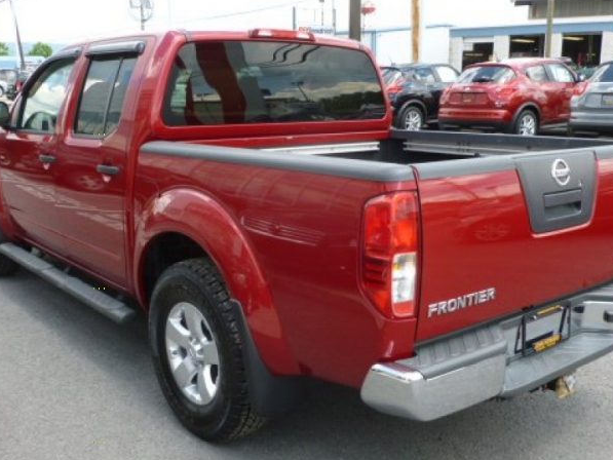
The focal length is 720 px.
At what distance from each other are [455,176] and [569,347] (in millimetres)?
1083

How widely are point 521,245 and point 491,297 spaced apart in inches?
9.5

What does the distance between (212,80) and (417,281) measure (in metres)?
2.00

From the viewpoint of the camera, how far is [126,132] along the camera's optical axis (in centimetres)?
379

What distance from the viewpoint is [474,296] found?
2.70 m

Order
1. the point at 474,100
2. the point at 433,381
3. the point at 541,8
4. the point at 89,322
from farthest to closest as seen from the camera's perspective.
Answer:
the point at 541,8, the point at 474,100, the point at 89,322, the point at 433,381

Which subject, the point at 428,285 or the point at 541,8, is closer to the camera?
the point at 428,285

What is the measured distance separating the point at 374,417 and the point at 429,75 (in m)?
14.9

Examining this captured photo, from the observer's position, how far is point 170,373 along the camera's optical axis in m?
3.53

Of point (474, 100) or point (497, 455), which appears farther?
point (474, 100)

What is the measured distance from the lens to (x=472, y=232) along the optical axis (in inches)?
103

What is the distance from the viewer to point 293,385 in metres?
3.05

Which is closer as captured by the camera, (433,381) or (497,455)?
(433,381)

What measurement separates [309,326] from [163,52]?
1837 mm

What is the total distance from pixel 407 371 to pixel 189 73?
217cm

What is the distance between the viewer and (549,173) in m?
2.91

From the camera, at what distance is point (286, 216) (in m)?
2.73

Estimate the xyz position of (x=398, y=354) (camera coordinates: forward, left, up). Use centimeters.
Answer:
(253, -33, -44)

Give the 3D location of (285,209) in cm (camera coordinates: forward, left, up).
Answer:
(274, 8, 8)

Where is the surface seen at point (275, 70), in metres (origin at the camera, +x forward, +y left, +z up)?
(4.23, 0.18, 0.94)

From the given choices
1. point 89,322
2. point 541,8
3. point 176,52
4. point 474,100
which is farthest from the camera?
point 541,8

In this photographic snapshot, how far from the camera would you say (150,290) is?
12.7 ft

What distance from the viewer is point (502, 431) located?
3.47 meters
